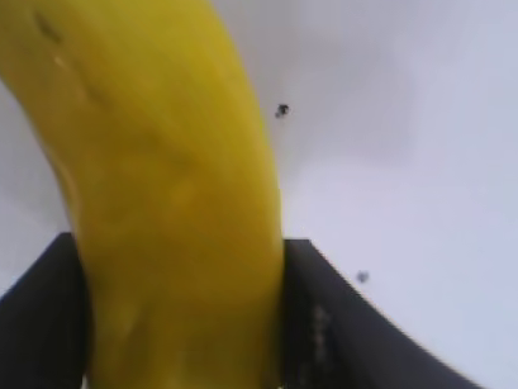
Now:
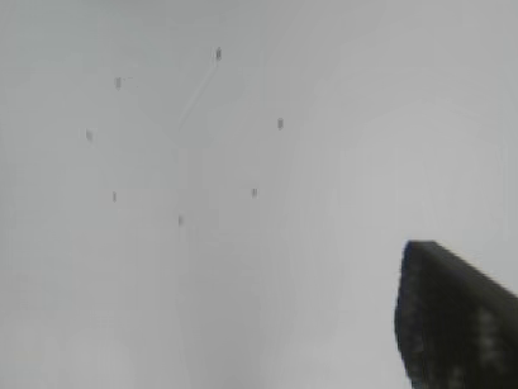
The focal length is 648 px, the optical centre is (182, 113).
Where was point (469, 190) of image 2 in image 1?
out of view
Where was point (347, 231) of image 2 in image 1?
out of view
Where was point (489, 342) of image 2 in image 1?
on the gripper
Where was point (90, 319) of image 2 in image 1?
out of view
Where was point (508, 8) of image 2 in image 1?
out of view
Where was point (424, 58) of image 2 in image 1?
out of view
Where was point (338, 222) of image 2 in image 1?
out of view
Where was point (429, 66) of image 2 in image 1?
out of view
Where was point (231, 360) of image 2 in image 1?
out of view
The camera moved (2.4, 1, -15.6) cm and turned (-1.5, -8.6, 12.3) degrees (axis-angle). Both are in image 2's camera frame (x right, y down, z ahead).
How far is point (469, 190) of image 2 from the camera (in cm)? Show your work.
In image 1: out of view, so can't triangulate
Depth by eye ~ 29.8 cm
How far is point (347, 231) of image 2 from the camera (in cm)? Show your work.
In image 1: out of view, so can't triangulate
Depth by eye ~ 30.3 cm
